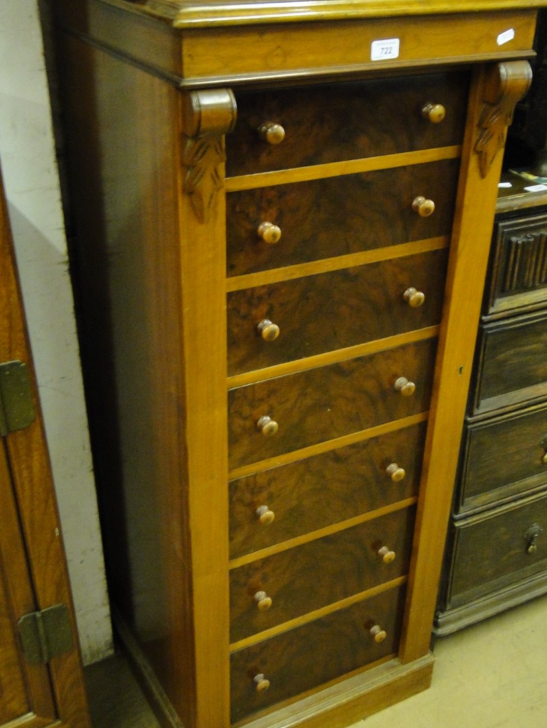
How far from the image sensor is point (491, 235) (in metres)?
1.44

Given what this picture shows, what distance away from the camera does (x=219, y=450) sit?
1.29 metres

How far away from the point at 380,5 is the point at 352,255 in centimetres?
35

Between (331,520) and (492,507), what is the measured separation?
1.49 ft

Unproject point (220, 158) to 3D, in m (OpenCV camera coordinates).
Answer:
(-0.07, -0.26, 1.06)

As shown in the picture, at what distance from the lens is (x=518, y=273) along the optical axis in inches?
60.4

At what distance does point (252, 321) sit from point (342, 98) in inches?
13.2

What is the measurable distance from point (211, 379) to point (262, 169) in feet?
1.01

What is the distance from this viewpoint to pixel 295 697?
1.66 metres

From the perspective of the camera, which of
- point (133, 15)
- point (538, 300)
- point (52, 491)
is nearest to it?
point (133, 15)

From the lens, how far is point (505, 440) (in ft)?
5.61

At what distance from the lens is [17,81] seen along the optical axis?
135 cm

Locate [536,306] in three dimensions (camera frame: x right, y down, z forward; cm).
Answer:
(49, -11, 158)

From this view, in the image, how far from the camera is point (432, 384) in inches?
58.5

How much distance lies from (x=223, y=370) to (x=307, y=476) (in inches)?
11.4

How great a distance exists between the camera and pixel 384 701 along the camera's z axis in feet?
5.80

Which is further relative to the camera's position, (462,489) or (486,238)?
(462,489)

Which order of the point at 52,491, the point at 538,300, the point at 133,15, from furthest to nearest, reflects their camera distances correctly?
the point at 538,300, the point at 52,491, the point at 133,15

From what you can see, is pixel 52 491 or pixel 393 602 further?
pixel 393 602

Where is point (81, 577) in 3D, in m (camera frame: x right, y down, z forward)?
(-0.40, 0.45, 1.77)

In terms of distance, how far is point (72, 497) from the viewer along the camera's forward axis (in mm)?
1686

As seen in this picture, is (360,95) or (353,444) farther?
(353,444)

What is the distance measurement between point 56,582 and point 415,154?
2.87 feet
